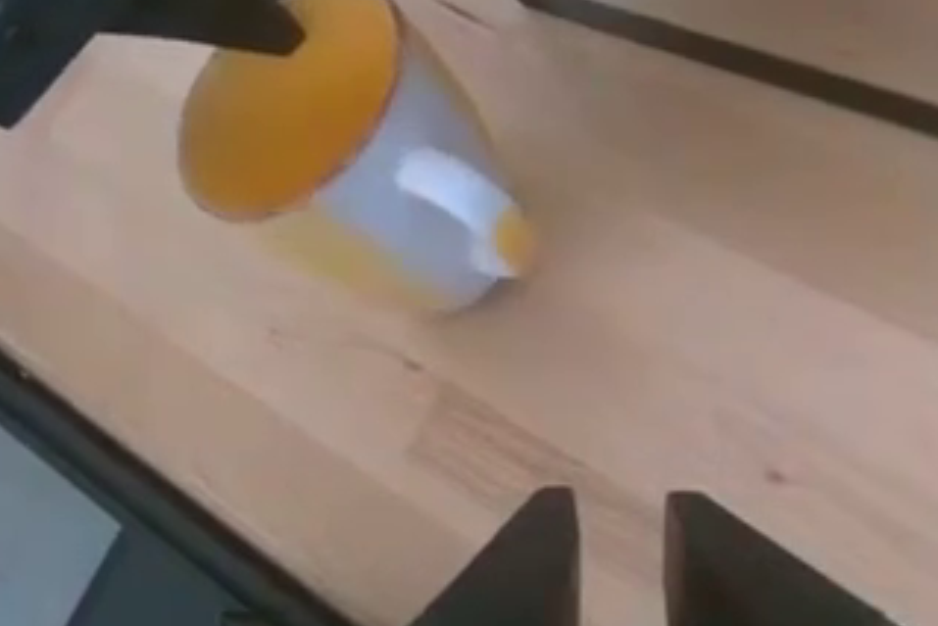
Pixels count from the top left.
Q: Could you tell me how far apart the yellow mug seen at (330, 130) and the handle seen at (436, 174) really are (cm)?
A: 3.4 centimeters
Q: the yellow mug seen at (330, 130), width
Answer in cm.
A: About 7.7 centimeters.
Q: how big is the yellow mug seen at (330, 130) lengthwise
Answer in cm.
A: It's 11.1 centimeters long.
